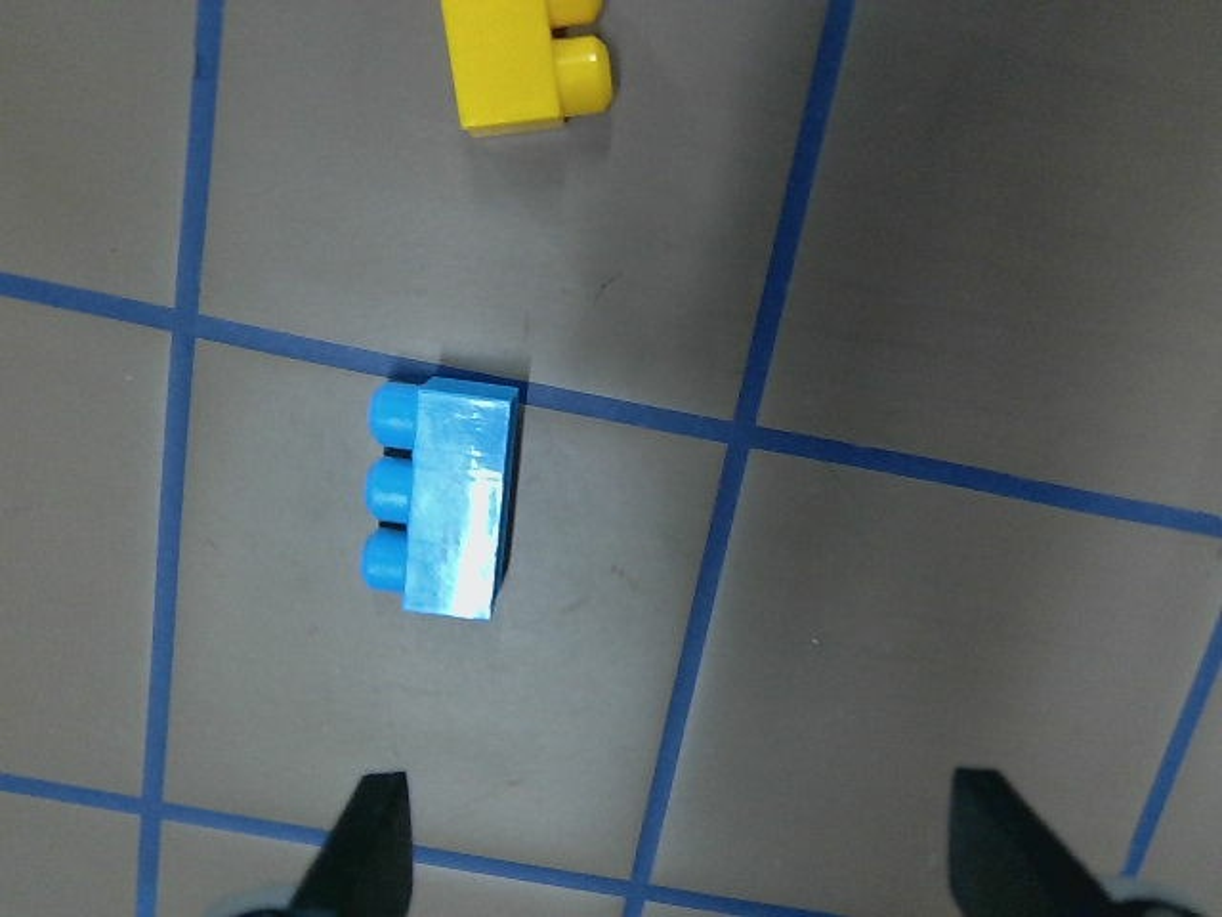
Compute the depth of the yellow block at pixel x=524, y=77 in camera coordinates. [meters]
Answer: around 0.316 m
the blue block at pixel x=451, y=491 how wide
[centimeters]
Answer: around 5.8 cm
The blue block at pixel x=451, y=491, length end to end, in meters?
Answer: around 0.096 m
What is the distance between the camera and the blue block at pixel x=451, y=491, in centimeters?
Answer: around 35.2 cm
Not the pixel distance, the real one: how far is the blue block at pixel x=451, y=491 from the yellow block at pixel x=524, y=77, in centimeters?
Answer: around 15.7 cm
